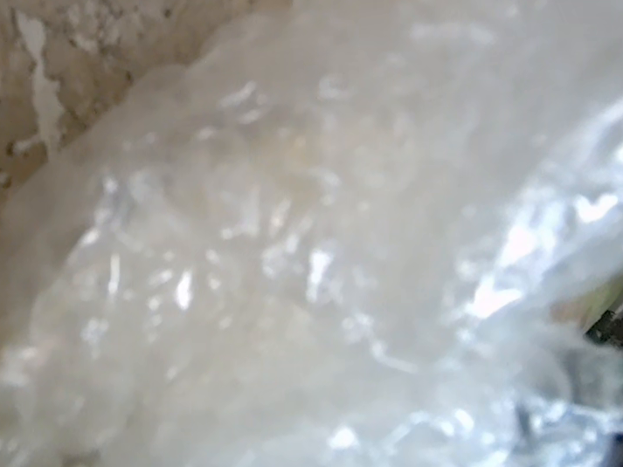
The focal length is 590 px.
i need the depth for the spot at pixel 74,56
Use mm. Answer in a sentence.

The camera sees the spot at pixel 74,56 at a depth of 68 mm.

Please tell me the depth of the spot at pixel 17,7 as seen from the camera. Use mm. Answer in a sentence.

Measured from the camera, the spot at pixel 17,7 is 59 mm away.

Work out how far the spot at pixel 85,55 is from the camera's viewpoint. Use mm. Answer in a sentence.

Measured from the camera, the spot at pixel 85,55 is 69 mm away.

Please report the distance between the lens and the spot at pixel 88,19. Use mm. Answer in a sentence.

From where the picture was taken, the spot at pixel 88,19 is about 68 mm away.

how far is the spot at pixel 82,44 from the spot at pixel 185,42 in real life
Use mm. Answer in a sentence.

The vector from the spot at pixel 185,42 to the spot at pixel 82,44 has a length of 17 mm.

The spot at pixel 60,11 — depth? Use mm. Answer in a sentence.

Along the camera's viewing axis, the spot at pixel 60,11 is 64 mm out.

